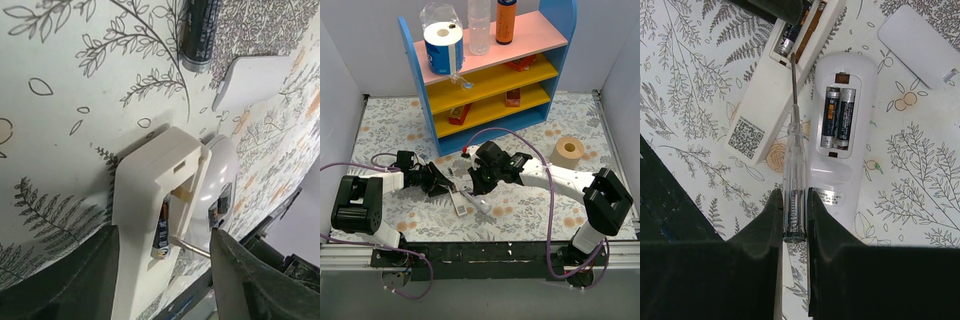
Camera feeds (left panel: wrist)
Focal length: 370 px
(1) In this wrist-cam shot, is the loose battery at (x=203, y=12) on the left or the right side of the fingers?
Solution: Right.
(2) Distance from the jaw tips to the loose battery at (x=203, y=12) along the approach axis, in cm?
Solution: Around 2.8 centimeters.
